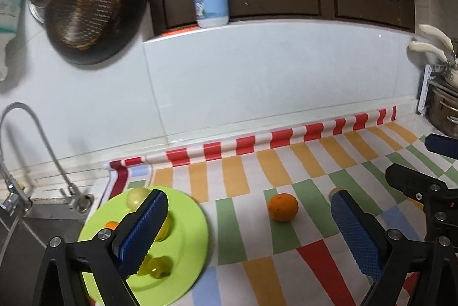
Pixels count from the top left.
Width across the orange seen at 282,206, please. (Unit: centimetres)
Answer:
4.1
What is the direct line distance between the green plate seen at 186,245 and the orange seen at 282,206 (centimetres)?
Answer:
13.6
